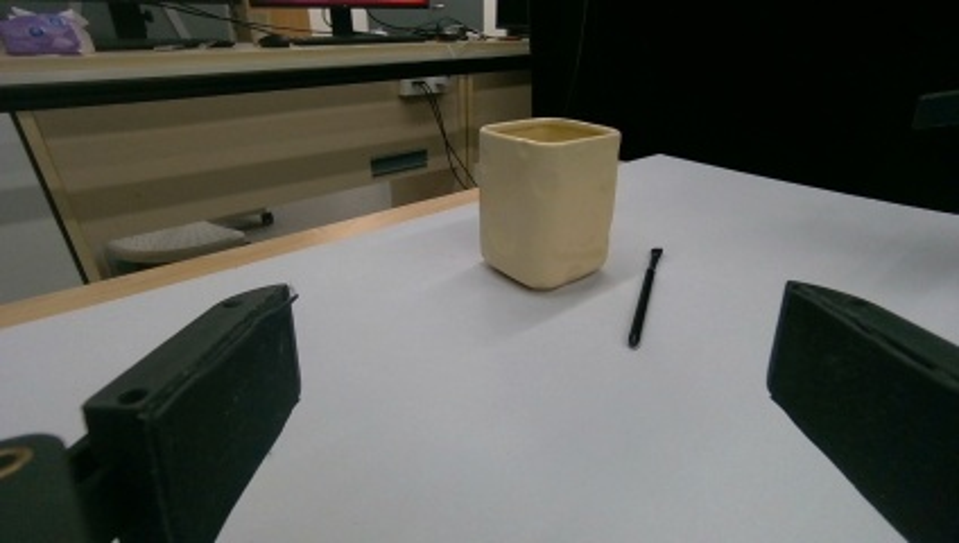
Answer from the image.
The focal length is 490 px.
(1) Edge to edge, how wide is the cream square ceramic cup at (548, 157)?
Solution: 9.7cm
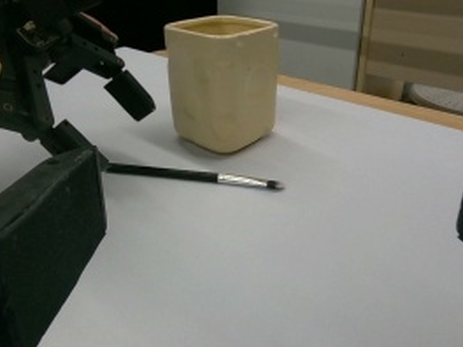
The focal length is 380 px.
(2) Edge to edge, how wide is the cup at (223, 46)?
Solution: 9.7cm
